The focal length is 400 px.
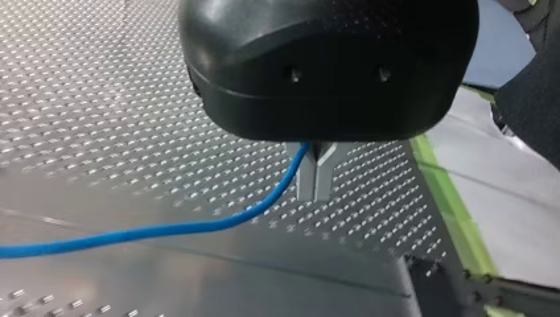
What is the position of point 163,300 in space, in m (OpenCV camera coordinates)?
(-0.096, 0.102, 0.317)

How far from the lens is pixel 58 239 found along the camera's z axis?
1.077ft

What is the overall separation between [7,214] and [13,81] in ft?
0.690

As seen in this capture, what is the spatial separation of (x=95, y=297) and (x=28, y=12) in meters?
0.503

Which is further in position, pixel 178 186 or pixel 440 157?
pixel 440 157

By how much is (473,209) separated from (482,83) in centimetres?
61.2

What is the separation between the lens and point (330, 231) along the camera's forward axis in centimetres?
44.1

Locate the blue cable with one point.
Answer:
[198, 229]

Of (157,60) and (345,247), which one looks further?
(157,60)

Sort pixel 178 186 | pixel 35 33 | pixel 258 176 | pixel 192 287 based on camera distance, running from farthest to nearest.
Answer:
pixel 35 33
pixel 258 176
pixel 178 186
pixel 192 287

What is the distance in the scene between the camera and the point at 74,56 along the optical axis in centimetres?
54.7

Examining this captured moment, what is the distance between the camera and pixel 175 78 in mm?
588

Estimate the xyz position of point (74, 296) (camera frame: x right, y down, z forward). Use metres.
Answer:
(-0.155, 0.093, 0.297)

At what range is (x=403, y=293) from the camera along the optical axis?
0.406 meters

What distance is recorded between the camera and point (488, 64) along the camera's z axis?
1.114 m

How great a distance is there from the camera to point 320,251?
41.3cm

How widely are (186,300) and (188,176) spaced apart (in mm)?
151

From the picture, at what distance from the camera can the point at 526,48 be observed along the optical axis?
47.11 inches
